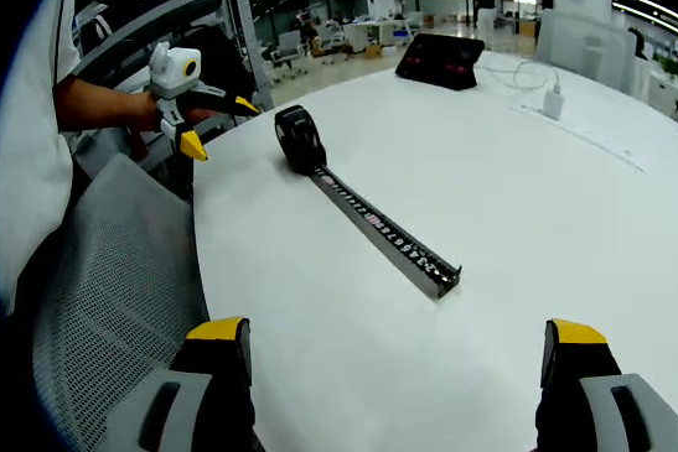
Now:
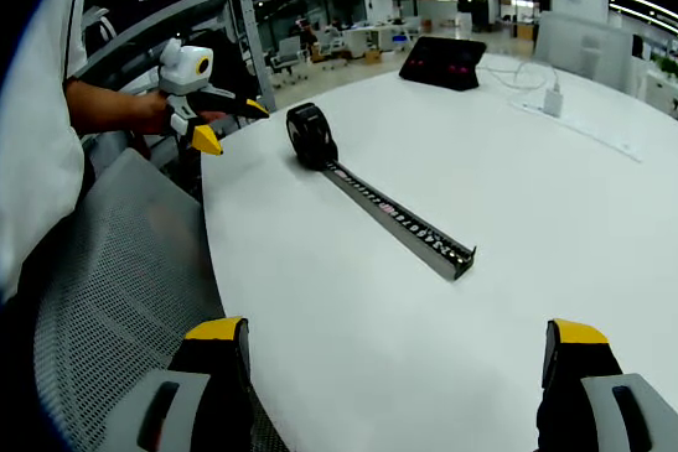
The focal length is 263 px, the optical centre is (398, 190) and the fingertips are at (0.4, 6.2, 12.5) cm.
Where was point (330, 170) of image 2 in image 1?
[317, 175]
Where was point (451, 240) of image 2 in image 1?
[437, 257]
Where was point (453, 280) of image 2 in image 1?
[436, 299]
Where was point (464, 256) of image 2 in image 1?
[449, 275]
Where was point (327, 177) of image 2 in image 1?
[315, 183]
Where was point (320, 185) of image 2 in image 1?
[307, 190]
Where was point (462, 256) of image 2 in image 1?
[447, 275]
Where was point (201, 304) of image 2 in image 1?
[190, 311]
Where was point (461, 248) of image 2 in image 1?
[446, 265]
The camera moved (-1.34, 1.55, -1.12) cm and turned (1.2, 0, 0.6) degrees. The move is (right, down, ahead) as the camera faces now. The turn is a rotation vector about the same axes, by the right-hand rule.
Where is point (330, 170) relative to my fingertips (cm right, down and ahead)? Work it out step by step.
Same point in image 1: (317, 175)
Lens distortion: small
With the camera's turn undone = (317, 175) rotated by (-1.2, 0, -0.6) degrees = (317, 181)
Disparity in x = 317 - 330 = -13 px
Pixels from centre = 317 - 398 = -81 px
Depth = (focal length · move right - pixels from centre · move ahead) / disparity = (263 · (-1.34) - (-81) · (-1.12)) / (-13) = (-352.42 - 90.72) / (-13) = -443.14 / (-13) = 34.1 cm
Right of the camera ≈ -9.1 cm
Down from the camera ≈ -2.7 cm
From the fingertips = (right, down, depth) - fingertips = (-9.1, -2.7, 34.1) - (0.4, 6.2, 12.5) = (-9.5, -8.9, 21.6) cm
If I closed now, would that point be between the fingertips? no
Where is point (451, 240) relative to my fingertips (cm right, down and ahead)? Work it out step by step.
Same point in image 1: (437, 257)
Lens distortion: small
With the camera's turn undone = (437, 257) rotated by (-1.2, 0, -0.6) degrees = (438, 262)
Disparity in y = 262 - 240 = 22 px
Pixels from centre = 262 - 190 = 72 px
Depth = (focal length · move down - pixels from centre · move ahead) / disparity = (263 · 1.55 - 72 · (-1.12)) / 22 = (407.65 - (-80.64)) / 22 = 488.29 / 22 = 22.2 cm
Right of the camera = (x - centre x) · depth / focal length = (451 - 398) · 22.2 / 263 = 4.5 cm
Down from the camera = (y - centre y) · depth / focal length = (240 - 190) · 22.2 / 263 = 4.2 cm
From the fingertips = (right, down, depth) - fingertips = (4.5, 4.2, 22.2) - (0.4, 6.2, 12.5) = (4.1, -2.0, 9.7) cm
If I closed now, would that point be between the fingertips? no
